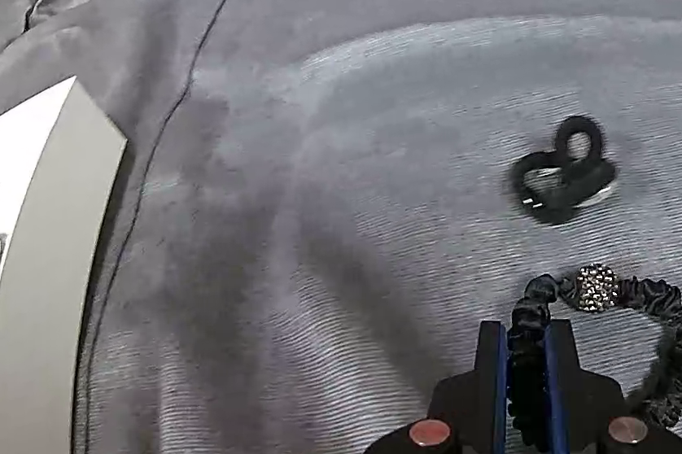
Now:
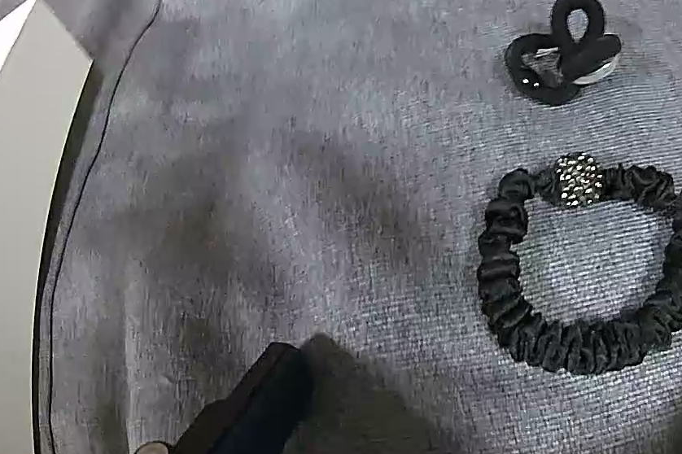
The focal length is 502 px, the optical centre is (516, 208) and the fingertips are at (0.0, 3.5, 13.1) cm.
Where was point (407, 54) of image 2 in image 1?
[420, 165]
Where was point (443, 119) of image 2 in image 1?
[451, 237]
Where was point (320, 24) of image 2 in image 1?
[341, 122]
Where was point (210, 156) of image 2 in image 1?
[237, 247]
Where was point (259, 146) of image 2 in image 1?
[281, 242]
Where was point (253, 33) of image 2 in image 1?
[278, 124]
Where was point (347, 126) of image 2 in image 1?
[362, 235]
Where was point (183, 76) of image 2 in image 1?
[212, 161]
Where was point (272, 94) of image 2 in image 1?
[294, 192]
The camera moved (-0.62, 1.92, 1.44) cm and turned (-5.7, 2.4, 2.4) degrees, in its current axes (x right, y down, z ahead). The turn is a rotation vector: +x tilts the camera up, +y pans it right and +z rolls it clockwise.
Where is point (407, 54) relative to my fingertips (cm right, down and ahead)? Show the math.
Match in image 1: (420, 165)
Lens distortion: too large to triangulate
Depth by eye ~ 15.5 cm
Right of the camera ~ -3.6 cm
Down from the camera ~ -5.0 cm
From the fingertips = (right, down, depth) - fingertips = (-3.6, -5.0, 15.5) - (0.0, 3.5, 13.1) = (-3.6, -8.5, 2.4) cm
Would the fingertips close on that exact spot? no
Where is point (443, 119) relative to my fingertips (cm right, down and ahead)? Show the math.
Match in image 1: (451, 237)
Lens distortion: small
With the camera's turn undone = (451, 237) rotated by (5.7, -2.4, -2.4) degrees = (430, 190)
Disparity in y = 190 - 119 = 71 px
Pixels from centre = 190 - 208 = -18 px
Depth = (focal length * move down - pixels from centre * move ahead) / disparity = (502 * 1.92 - (-18) * 1.44) / 71 = (963.84 - (-25.92)) / 71 = 989.76 / 71 = 13.9 cm
Right of the camera = (x - centre x) * depth / focal length = (443 - 516) * 13.9 / 502 = -2.0 cm
Down from the camera = (y - centre y) * depth / focal length = (119 - 208) * 13.9 / 502 = -2.5 cm
From the fingertips = (right, down, depth) - fingertips = (-2.0, -2.5, 13.9) - (0.0, 3.5, 13.1) = (-2.0, -6.0, 0.8) cm
Would the fingertips close on that exact spot? no
